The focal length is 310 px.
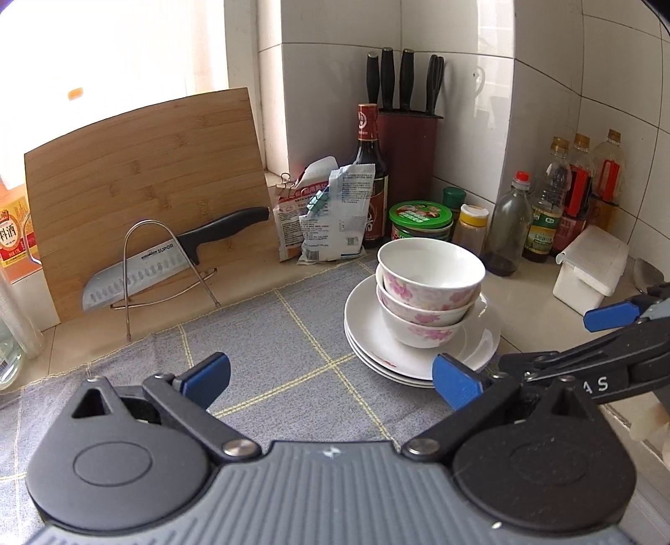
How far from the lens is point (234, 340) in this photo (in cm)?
37.4

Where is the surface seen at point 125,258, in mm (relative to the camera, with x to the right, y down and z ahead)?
(-261, -29, 332)

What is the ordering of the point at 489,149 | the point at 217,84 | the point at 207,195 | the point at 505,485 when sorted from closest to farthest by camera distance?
the point at 505,485 < the point at 207,195 < the point at 489,149 < the point at 217,84

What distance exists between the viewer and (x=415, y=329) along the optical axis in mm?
290

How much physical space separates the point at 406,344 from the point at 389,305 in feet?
0.221

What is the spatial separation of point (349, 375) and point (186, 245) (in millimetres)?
260

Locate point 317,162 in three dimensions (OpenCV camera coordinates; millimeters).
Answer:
(-25, -200, 497)

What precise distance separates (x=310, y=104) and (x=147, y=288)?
385mm

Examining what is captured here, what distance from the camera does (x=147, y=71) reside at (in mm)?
415

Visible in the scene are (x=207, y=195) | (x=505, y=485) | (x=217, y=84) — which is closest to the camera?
(x=505, y=485)

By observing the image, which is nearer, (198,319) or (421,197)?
(198,319)

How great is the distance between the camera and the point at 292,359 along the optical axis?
35.0 cm

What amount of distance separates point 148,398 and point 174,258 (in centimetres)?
33.5

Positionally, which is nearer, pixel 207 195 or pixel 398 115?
pixel 207 195

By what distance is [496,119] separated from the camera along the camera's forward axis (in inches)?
15.35

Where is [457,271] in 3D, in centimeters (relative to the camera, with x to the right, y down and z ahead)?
(13.7, -1.1, 32.4)

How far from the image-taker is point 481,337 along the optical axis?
0.325 m

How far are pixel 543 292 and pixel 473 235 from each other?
15.8 cm

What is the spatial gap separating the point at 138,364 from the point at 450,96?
63.1 cm

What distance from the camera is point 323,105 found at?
1.554ft

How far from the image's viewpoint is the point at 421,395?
0.997 ft

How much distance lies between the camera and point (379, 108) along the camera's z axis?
49.7 cm
